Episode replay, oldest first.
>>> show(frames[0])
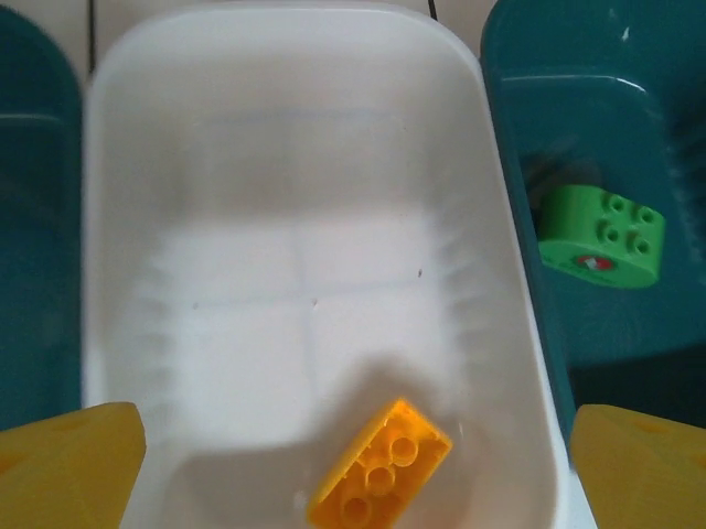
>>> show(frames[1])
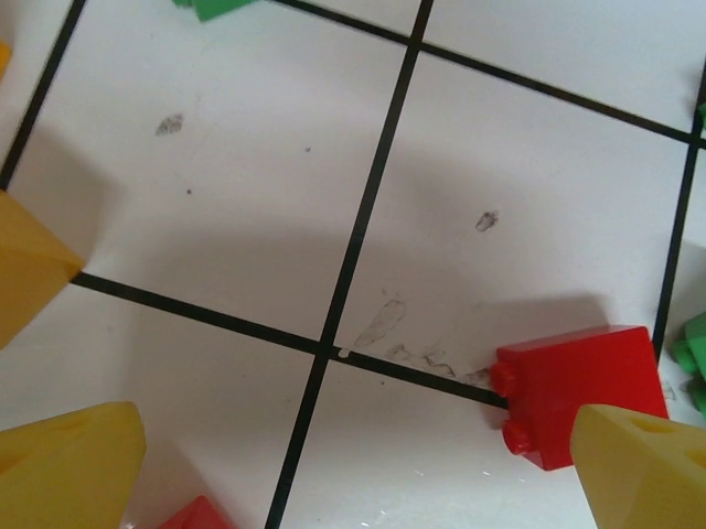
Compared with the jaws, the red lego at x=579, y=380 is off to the right.
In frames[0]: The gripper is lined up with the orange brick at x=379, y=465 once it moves 0.01 metres right and 0.09 metres down.
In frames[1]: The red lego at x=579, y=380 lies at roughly 0.12 metres from the camera.
